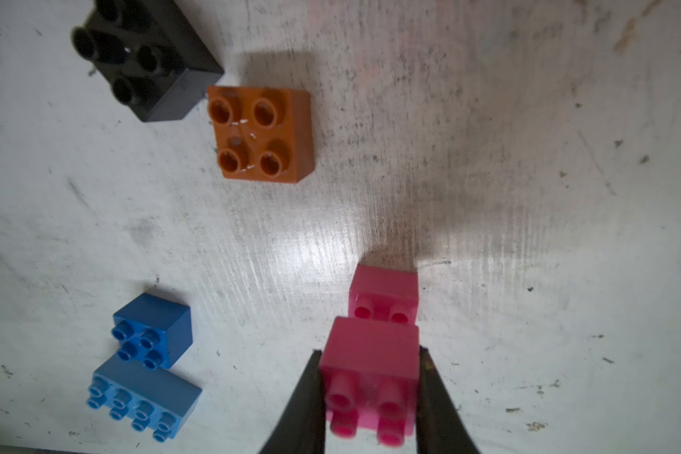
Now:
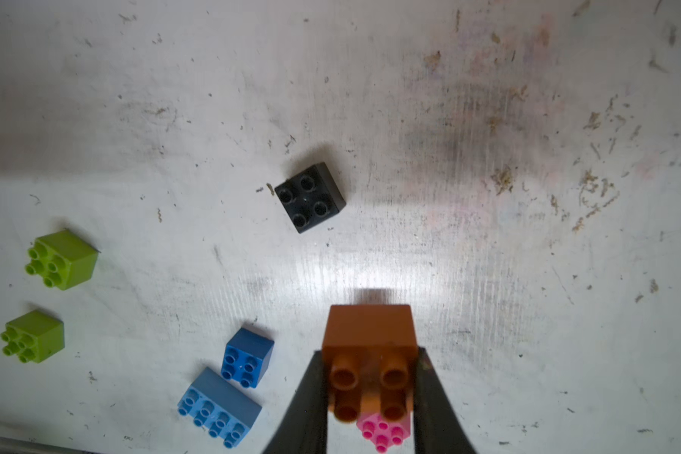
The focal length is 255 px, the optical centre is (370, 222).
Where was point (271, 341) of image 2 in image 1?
[185, 307]
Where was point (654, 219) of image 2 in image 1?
out of view
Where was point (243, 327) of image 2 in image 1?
[146, 291]
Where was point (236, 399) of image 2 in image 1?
[162, 383]
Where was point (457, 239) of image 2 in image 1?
[411, 105]
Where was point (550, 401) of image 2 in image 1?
[579, 350]
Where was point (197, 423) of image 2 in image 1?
[114, 417]
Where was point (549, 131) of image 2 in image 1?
out of view
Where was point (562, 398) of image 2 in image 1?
[596, 344]
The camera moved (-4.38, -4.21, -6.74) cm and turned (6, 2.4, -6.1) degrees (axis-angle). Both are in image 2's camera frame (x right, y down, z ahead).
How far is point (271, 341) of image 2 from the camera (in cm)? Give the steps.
Match in image 1: (185, 307)
Lens distortion: small, but non-square pixels can throw off triangulation
Estimated depth ≈ 21.6 cm
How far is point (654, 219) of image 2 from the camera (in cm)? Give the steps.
Match in image 1: out of view, so can't triangulate
Estimated depth ≈ 15.8 cm
